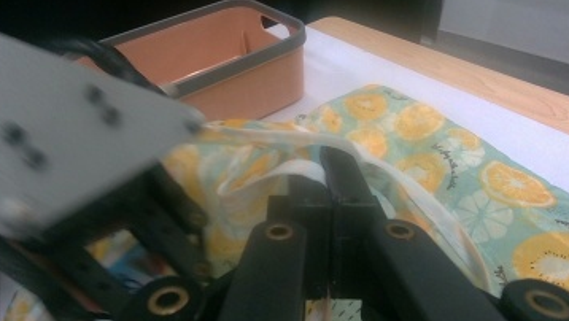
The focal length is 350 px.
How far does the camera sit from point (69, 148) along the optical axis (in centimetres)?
10.0

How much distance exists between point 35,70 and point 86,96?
14 millimetres

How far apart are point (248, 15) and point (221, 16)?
0.04m

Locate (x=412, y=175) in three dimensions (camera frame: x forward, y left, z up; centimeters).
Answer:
(29.7, -11.0, -1.3)

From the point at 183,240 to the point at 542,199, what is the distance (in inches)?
9.56

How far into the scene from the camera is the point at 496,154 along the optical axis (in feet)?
0.91

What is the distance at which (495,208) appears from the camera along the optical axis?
24.0 centimetres

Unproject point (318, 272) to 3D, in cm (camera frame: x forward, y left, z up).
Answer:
(7.9, -0.8, -2.6)

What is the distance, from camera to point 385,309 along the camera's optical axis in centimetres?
6.6

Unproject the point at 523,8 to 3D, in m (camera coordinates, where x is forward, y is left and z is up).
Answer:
(1.354, -0.956, 0.607)

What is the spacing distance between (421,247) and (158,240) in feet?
0.34

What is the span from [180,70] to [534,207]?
45.3 cm

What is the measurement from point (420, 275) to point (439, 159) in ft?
0.83

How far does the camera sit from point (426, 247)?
67mm

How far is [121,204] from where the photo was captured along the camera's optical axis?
141mm

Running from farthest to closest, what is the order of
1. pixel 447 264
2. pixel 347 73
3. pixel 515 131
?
pixel 347 73 → pixel 515 131 → pixel 447 264

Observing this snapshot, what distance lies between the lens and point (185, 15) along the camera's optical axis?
475 mm

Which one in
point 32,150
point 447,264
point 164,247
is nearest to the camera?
point 447,264

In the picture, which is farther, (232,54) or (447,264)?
(232,54)

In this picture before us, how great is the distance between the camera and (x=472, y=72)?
17.74 inches

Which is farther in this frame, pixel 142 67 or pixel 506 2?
pixel 506 2

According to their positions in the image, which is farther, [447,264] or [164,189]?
[164,189]

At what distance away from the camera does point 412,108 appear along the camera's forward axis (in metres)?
0.34
